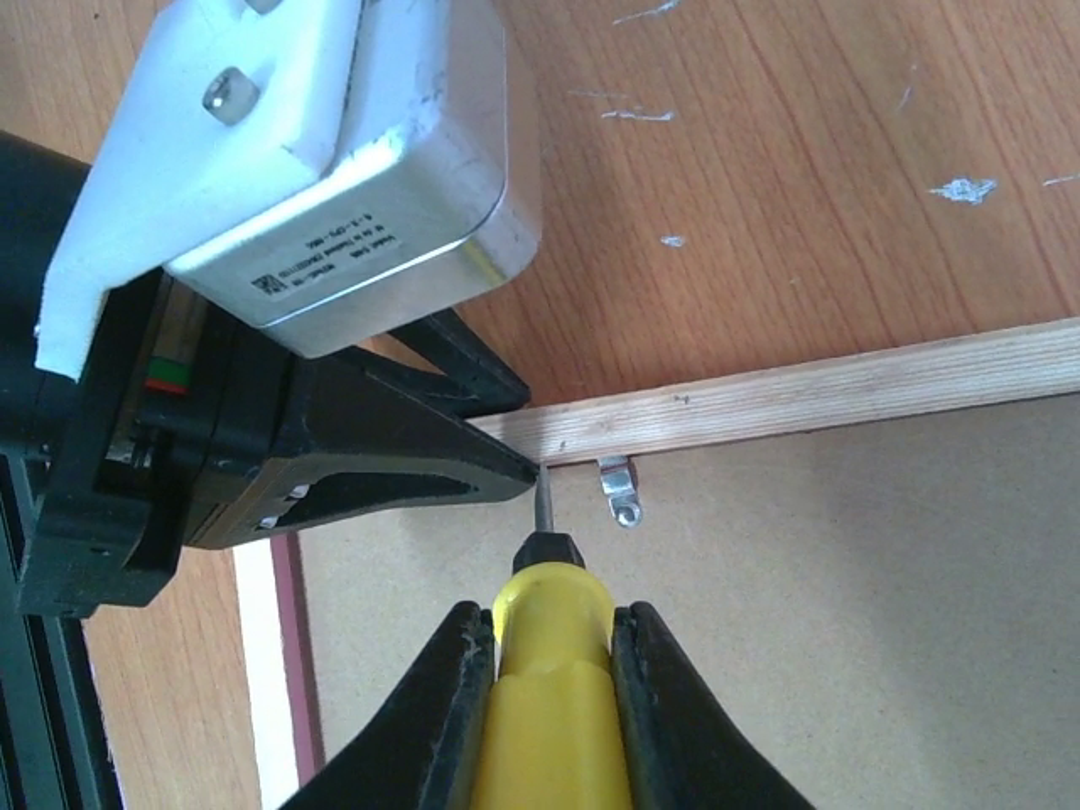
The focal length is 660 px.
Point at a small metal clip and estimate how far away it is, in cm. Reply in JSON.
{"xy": [616, 468], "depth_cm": 17.4}
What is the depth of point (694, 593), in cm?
17.2
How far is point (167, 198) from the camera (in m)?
0.071
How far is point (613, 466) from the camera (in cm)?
17.5
